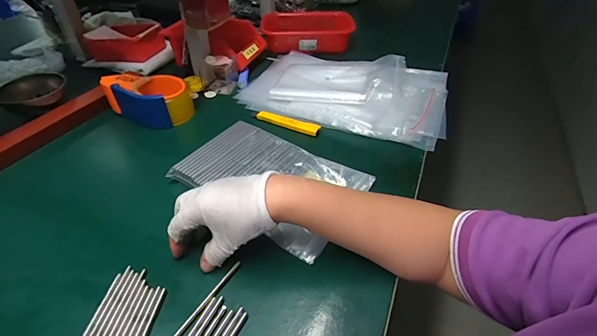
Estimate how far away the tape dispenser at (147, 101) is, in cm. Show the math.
Endpoints: (107, 99), (193, 102)
Physical size: about 15.3 cm
Apparent size = sqrt((193 - 107)^2 + (102 - 99)^2) = 86 px
Focal length: about 340 px
Distance from the camera = focal length * physical size / apparent size = 340 * 15.3 / 86 = 60.5 cm
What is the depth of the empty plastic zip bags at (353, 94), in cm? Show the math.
Endpoints: (241, 90), (444, 137)
Physical size: about 38.6 cm
Apparent size = sqrt((444 - 241)^2 + (137 - 90)^2) = 208 px
Distance from the camera = focal length * physical size / apparent size = 340 * 38.6 / 208 = 63.1 cm
